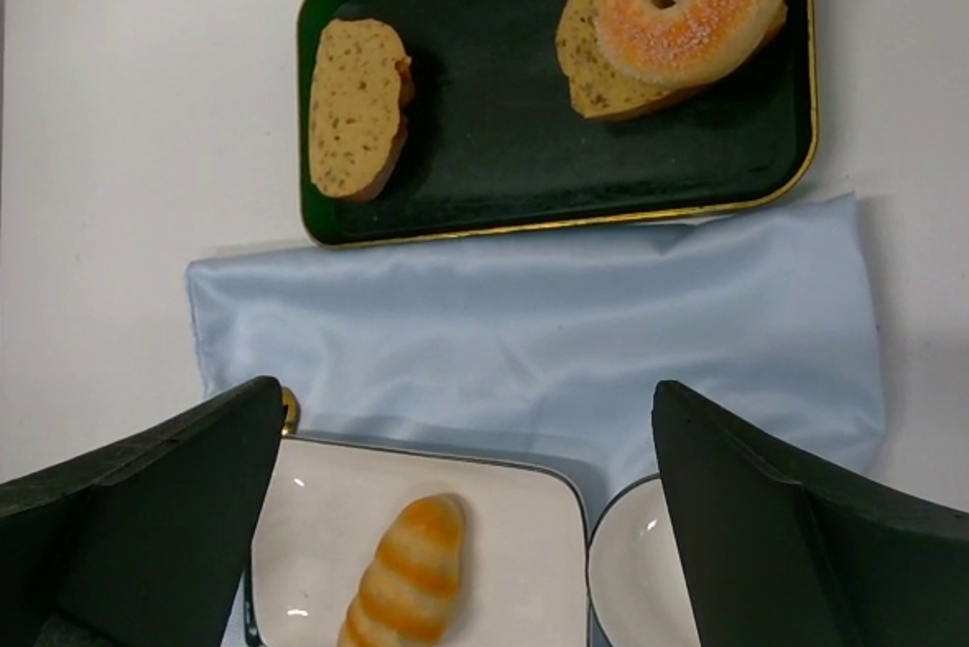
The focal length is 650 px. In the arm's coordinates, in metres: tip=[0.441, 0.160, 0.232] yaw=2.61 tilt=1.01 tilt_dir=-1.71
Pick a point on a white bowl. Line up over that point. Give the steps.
White bowl: pixel (637, 590)
Going straight down, the gripper lands at: (685, 360)
Offset right in the image ~ -0.022 m
Offset up in the image ~ -0.115 m
Image right, in the arm's axes = (cos(yaw), sin(yaw)) = (cos(2.61), sin(2.61)) = (-0.862, 0.507)
Image up, in the arm's axes = (-sin(yaw), cos(yaw)) = (-0.507, -0.862)
Move = offset right * image right + offset up * image up = -0.022 * (-0.862, 0.507) + (-0.115) * (-0.507, -0.862) = (0.077, 0.088) m
Target = tip + move = (0.441, 0.160) + (0.077, 0.088) = (0.518, 0.248) m
Length of the move = sqrt(0.077**2 + 0.088**2) = 0.117 m
Lined up before the move (within 0.02 m)? 0.117 >= 0.02, so no
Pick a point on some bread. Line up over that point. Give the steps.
Bread: pixel (364, 84)
Going straight down, the gripper lands at: (685, 360)
Offset right in the image ~ -0.190 m
Offset up in the image ~ 0.165 m
Image right, in the arm's axes = (cos(yaw), sin(yaw)) = (cos(2.61), sin(2.61)) = (-0.862, 0.507)
Image up, in the arm's axes = (-sin(yaw), cos(yaw)) = (-0.507, -0.862)
Move = offset right * image right + offset up * image up = -0.190 * (-0.862, 0.507) + 0.165 * (-0.507, -0.862) = (0.080, -0.239) m
Target = tip + move = (0.441, 0.160) + (0.080, -0.239) = (0.521, -0.079) m
Length of the move = sqrt(0.080**2 + (-0.239)**2) = 0.252 m
Lined up before the move (within 0.02 m)? 0.252 >= 0.02, so no
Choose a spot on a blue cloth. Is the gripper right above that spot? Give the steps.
Blue cloth: pixel (517, 346)
Going straight down, the gripper lands at: (685, 360)
Offset right in the image ~ -0.096 m
Offset up in the image ~ 0.005 m
Image right, in the arm's axes = (cos(yaw), sin(yaw)) = (cos(2.61), sin(2.61)) = (-0.862, 0.507)
Image up, in the arm's axes = (-sin(yaw), cos(yaw)) = (-0.507, -0.862)
Move = offset right * image right + offset up * image up = -0.096 * (-0.862, 0.507) + 0.005 * (-0.507, -0.862) = (0.080, -0.053) m
Target = tip + move = (0.441, 0.160) + (0.080, -0.053) = (0.521, 0.107) m
Length of the move = sqrt(0.080**2 + (-0.053)**2) = 0.096 m
Lined up (within 0.02 m)? 0.096 >= 0.02, so no
